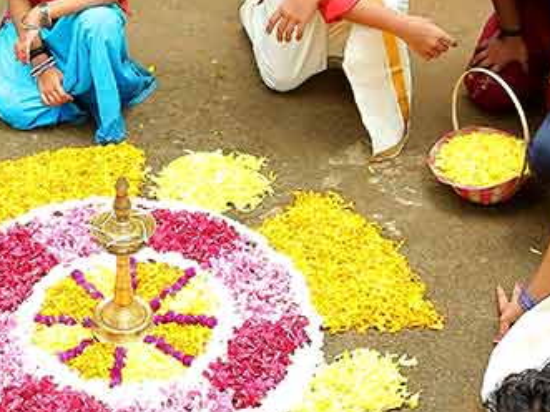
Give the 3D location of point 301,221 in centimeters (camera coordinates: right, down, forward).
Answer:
(10, 6, 509)

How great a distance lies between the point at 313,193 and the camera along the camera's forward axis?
5272 mm

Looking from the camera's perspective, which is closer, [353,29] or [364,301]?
[364,301]

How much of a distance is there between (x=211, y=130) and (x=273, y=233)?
31.6 inches

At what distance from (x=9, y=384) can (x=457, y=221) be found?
75.6 inches

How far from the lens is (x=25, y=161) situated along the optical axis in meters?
5.32

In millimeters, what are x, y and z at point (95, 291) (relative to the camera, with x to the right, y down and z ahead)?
(-635, 303, 4619)

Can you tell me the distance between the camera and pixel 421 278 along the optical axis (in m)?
4.89

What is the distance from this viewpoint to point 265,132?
18.6 ft

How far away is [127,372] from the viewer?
4.30m

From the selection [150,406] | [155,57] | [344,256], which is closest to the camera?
[150,406]

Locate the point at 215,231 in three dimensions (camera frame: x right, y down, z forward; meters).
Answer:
(-0.23, 0.10, 4.98)

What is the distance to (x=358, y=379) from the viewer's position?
4344 millimetres

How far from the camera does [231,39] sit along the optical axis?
6.32 m

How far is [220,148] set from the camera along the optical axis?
5521 millimetres

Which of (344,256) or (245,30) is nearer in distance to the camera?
(344,256)

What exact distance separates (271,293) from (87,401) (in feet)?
2.83

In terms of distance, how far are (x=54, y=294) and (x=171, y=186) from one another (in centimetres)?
82

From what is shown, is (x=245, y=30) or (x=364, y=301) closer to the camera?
(x=364, y=301)

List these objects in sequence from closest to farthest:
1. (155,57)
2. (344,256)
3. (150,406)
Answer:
1. (150,406)
2. (344,256)
3. (155,57)

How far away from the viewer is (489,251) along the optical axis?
16.6 feet

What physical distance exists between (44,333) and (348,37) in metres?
2.06

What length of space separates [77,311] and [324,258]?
0.97m
